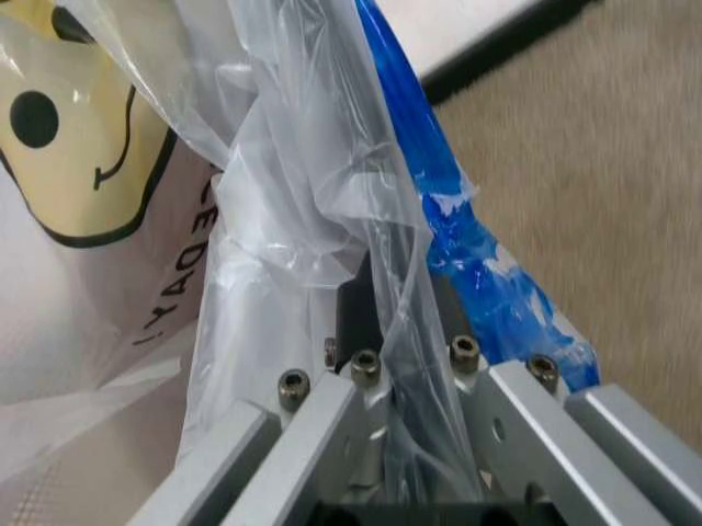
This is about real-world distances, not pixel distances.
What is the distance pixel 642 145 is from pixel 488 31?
0.676 ft

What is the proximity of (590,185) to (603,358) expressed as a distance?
0.15m

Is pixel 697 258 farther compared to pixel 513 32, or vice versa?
pixel 513 32

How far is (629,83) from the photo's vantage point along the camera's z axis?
420mm

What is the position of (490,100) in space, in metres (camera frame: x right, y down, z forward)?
(0.198, -0.170, 0.489)

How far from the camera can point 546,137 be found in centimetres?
44.1

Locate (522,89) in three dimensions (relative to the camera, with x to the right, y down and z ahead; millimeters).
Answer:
(235, -176, 475)

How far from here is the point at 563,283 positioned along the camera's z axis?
38.3cm

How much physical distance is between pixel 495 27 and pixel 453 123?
0.10 meters

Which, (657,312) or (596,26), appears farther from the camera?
(596,26)

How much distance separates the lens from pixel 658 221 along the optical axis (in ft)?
1.19

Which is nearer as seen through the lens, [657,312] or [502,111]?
[657,312]

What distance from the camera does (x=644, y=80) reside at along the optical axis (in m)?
0.41

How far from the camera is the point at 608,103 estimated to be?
1.384 ft

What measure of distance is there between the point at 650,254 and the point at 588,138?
0.12 metres

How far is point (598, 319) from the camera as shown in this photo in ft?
1.18

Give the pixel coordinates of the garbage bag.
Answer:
(296,186)

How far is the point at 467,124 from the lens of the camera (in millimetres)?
494
